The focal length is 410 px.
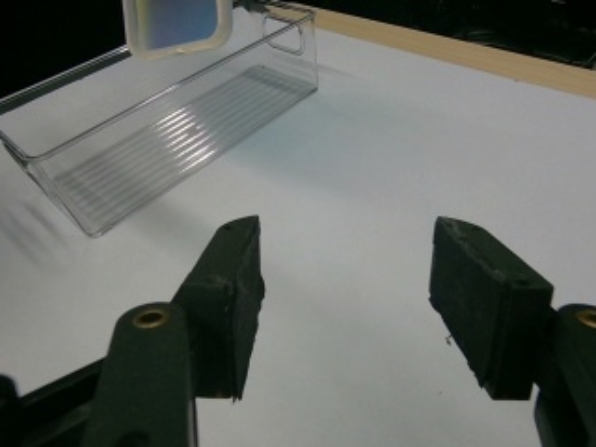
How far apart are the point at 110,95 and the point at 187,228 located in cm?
21.8

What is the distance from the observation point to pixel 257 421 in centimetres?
19.6

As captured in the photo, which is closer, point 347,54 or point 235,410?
point 235,410

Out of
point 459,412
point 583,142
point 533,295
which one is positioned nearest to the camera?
point 533,295

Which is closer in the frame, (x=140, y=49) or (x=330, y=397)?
(x=330, y=397)

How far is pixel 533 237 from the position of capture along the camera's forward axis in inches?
9.84

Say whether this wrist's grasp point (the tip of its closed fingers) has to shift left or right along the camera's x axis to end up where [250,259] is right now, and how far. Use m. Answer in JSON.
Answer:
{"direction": "left", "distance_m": 0.023}

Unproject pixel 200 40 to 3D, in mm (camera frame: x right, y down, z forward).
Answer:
(-51, -97, 215)

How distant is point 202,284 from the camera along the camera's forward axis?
0.075 metres

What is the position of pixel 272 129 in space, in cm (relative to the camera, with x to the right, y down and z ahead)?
(-2.2, -8.3, 36.1)

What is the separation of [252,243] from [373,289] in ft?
0.517

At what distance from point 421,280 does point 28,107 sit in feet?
1.223

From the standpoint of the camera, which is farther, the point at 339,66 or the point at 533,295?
the point at 339,66

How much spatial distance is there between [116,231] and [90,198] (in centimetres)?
5.0

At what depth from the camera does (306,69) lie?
39.6cm

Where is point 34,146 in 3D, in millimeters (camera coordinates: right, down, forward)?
(-237, -70, 370)

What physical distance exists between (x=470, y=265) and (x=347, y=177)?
0.232 metres

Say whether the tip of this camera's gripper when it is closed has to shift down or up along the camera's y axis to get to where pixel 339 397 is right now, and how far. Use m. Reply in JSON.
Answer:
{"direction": "down", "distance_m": 0.078}

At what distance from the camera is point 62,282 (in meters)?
0.269

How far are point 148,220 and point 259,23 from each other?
236 millimetres

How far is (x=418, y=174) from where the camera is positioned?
0.302m

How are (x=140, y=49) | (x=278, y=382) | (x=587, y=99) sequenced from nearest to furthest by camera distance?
1. (x=278, y=382)
2. (x=140, y=49)
3. (x=587, y=99)

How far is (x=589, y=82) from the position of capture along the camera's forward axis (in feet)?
1.297

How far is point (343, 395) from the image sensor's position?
0.652ft

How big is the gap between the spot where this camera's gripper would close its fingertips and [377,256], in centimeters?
14.8

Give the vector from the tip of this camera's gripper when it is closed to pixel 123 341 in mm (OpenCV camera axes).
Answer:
(-41, 11, -46)

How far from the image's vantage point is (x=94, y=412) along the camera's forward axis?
0.053 m
